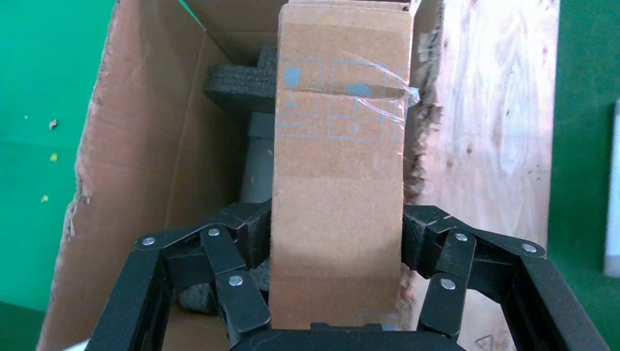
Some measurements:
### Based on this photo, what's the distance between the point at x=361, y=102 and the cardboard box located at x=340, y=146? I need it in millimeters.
Roughly 18 millimeters.

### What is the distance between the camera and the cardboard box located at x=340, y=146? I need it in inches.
4.8 inches or so.

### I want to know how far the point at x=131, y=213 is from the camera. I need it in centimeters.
It's roughly 35.8 centimeters from the lens.

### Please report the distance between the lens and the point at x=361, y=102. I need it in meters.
I'd say 0.120 meters.

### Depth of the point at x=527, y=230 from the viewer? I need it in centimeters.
Close to 42.7 centimeters.

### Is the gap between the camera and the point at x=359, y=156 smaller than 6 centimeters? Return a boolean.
false

